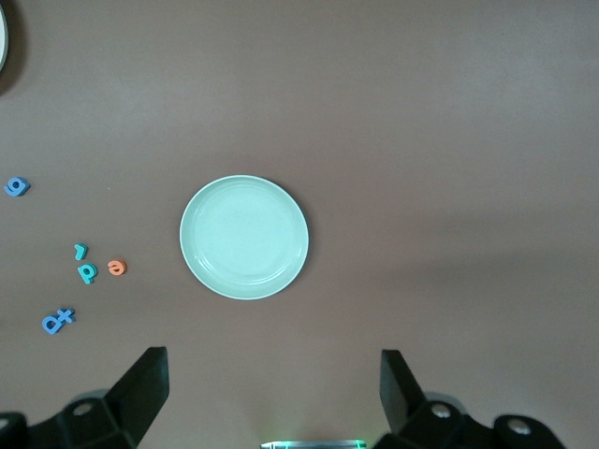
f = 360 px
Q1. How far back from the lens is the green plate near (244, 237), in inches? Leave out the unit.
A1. 22.7

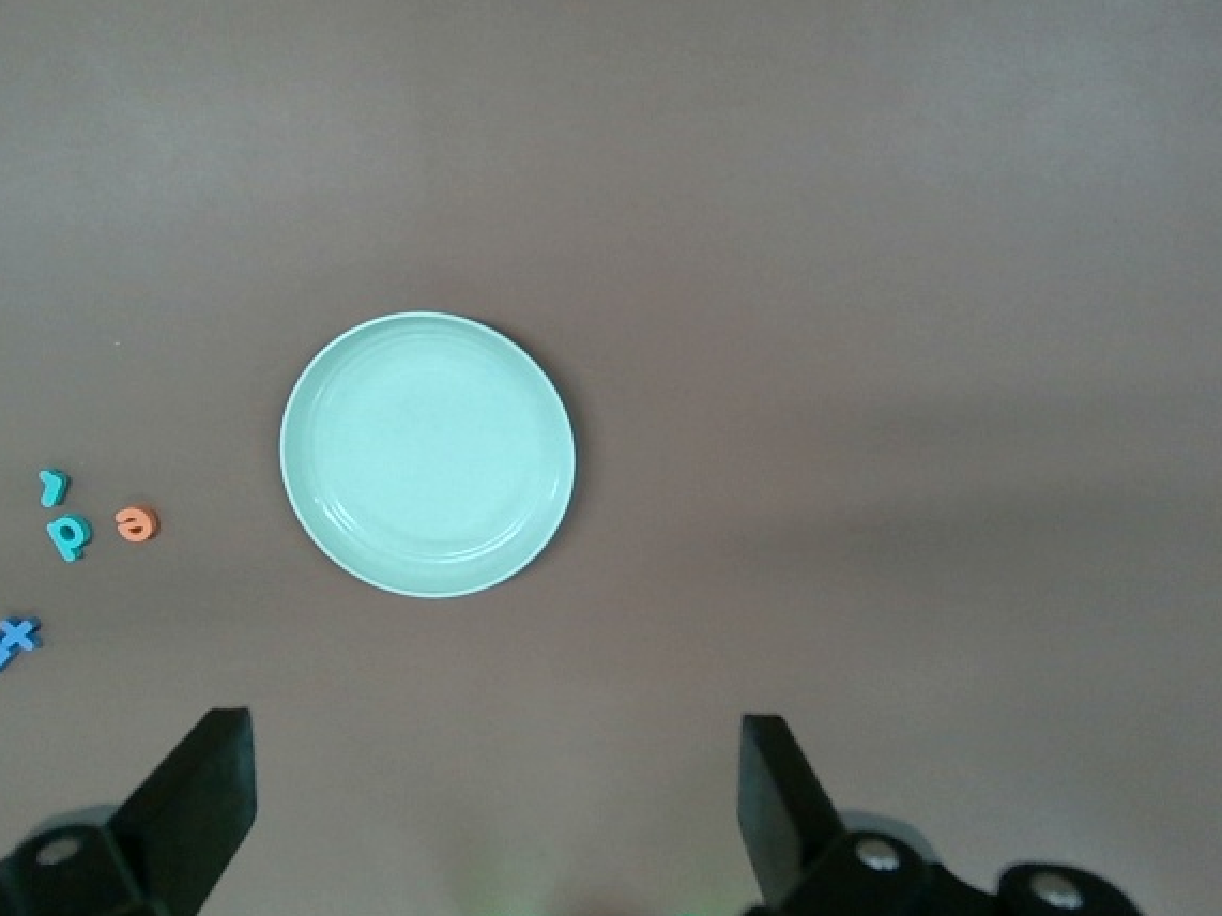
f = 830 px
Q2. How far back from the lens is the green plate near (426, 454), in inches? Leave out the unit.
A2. 22.7

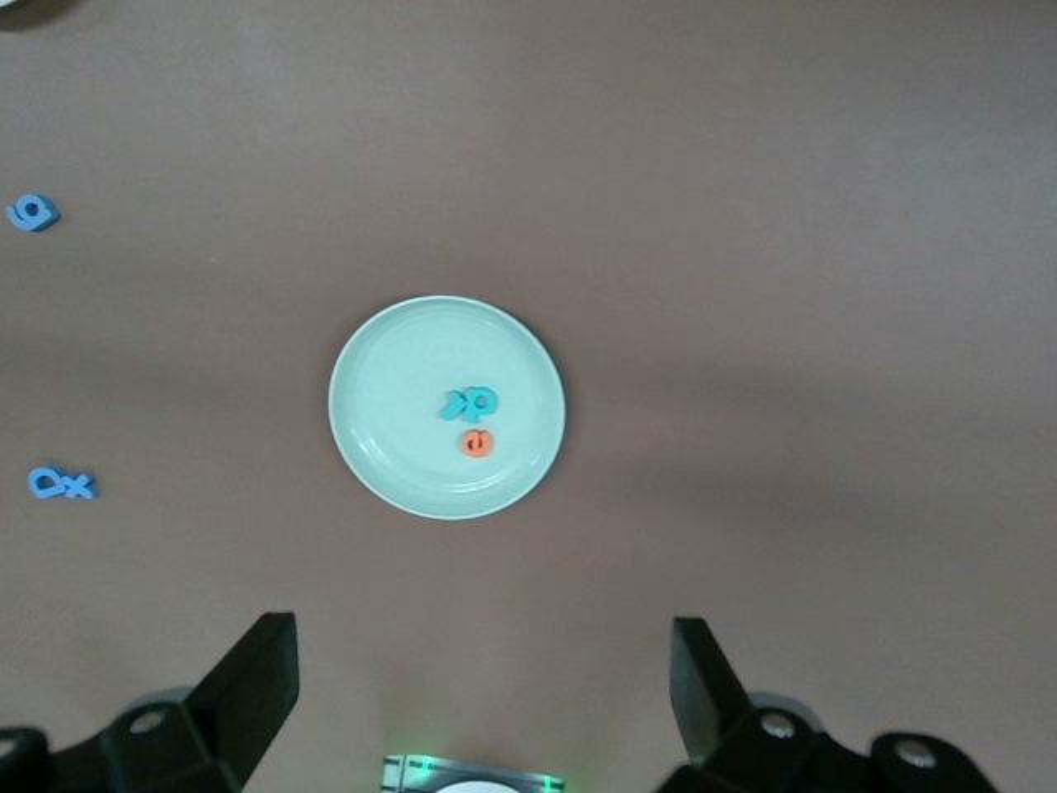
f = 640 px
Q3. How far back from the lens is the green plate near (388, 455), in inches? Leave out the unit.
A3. 22.4

